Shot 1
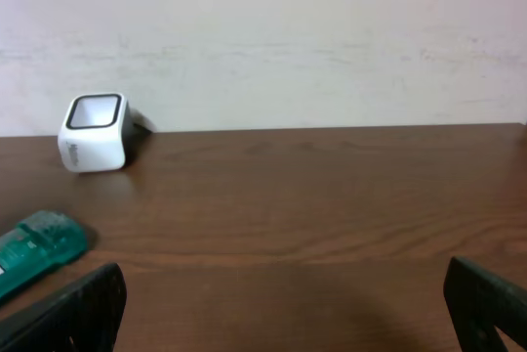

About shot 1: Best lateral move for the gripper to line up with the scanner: left.
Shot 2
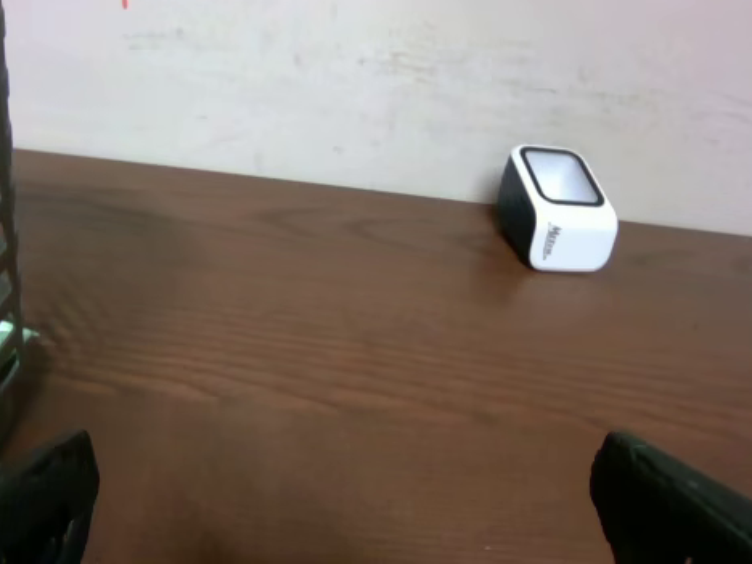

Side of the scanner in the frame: right.
